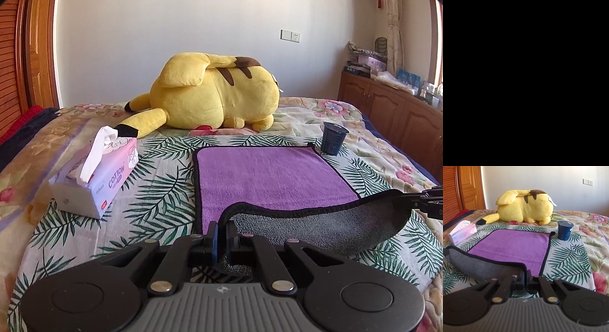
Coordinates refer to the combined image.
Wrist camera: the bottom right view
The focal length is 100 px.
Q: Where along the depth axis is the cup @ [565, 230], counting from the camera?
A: Depth: 13.1 inches.
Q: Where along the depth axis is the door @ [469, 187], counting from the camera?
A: Depth: 46.8 inches.
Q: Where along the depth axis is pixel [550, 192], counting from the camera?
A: Depth: 49.5 inches.
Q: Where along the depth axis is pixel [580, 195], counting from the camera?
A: Depth: 43.5 inches.
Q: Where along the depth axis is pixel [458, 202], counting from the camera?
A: Depth: 27.5 inches.
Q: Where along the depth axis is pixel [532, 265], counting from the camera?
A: Depth: 10.1 inches.
